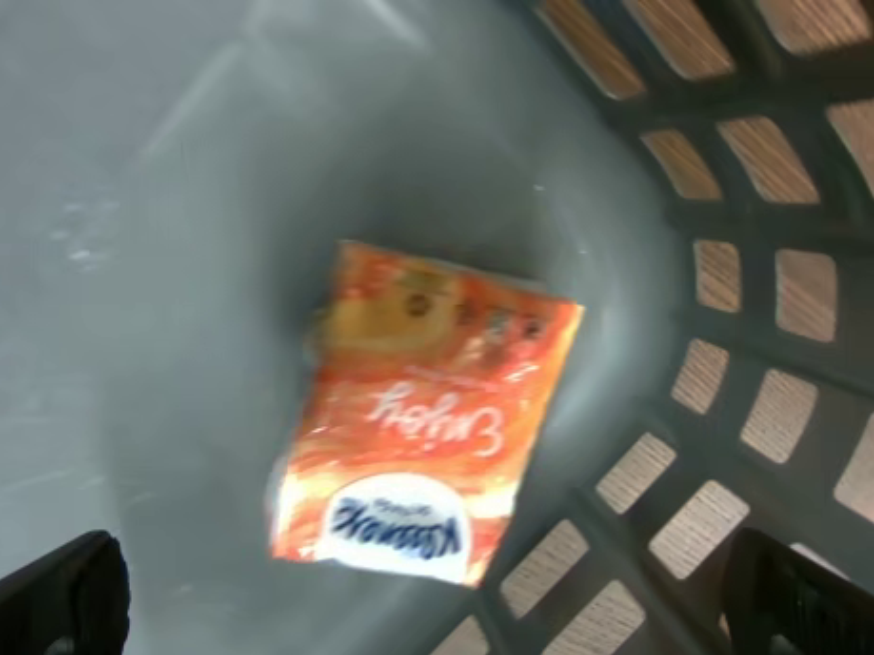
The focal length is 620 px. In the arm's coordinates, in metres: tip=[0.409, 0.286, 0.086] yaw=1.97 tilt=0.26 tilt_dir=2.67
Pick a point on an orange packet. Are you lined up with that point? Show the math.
Orange packet: pixel (444, 341)
Spot straight below the gripper: (385, 448)
Error right in the picture ≈ 0.012 m
Error up in the picture ≈ 0.023 m
Picture right, in the arm's axes = (cos(yaw), sin(yaw)) = (cos(1.97), sin(1.97)) = (-0.389, 0.921)
Picture up, in the arm's axes = (-sin(yaw), cos(yaw)) = (-0.921, -0.389)
Move = error right · picture right + error up · picture up = 0.012 · (-0.389, 0.921) + 0.023 · (-0.921, -0.389) = (-0.026, 0.002) m
Goal = tip + move = (0.409, 0.286) + (-0.026, 0.002) = (0.383, 0.288) m
Distance to move = √((-0.026)² + 0.002²) = 0.026 m
Lined up (within 0.02 m)? 0.026 ≥ 0.02, so no
